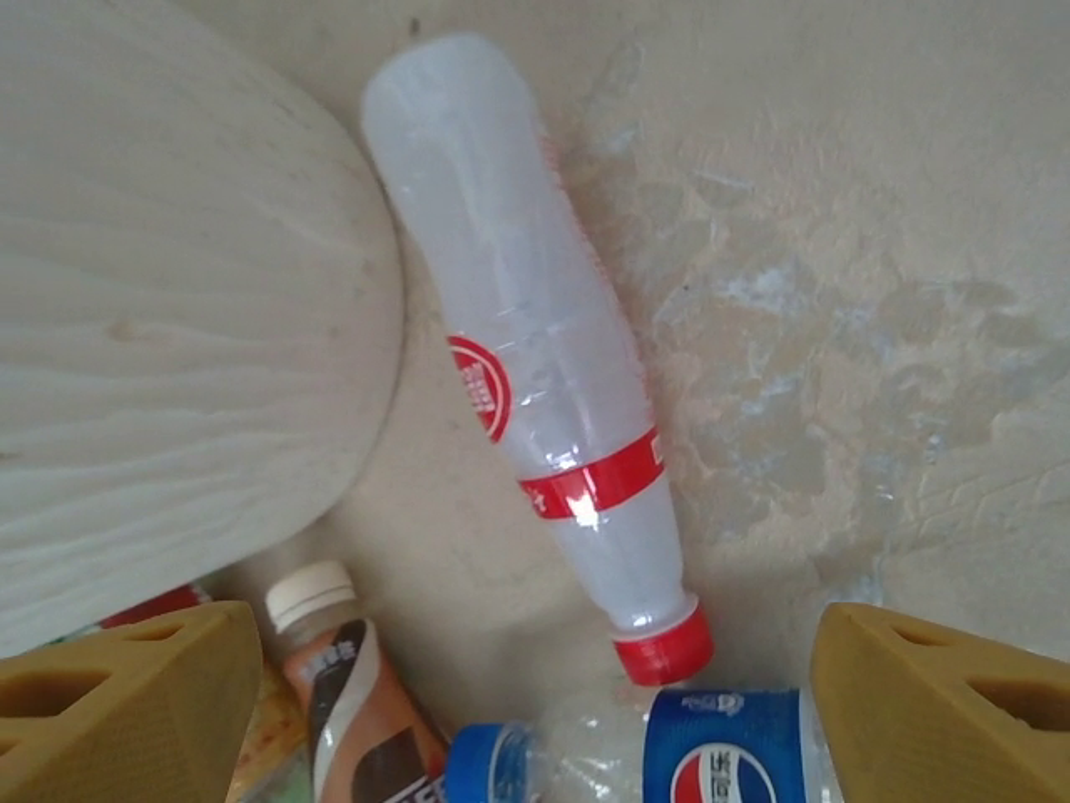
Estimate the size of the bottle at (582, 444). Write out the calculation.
Real size ≈ 20.1 cm
Edge pixels: (421, 48), (678, 680)
Apparent size = √((678 − 421)² + (680 − 48)²) = 682 px
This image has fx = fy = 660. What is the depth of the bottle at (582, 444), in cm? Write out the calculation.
Depth = focal length × real size / apparent size = 660 × 20.1 / 682 = 19.5 cm
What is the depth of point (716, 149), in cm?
21.6
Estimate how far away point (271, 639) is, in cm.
28.9
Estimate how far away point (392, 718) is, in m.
0.23
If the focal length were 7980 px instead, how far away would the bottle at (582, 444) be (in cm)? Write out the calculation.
Depth = focal length × real size / apparent size = 7980 × 20.1 / 682 = 235.2 cm
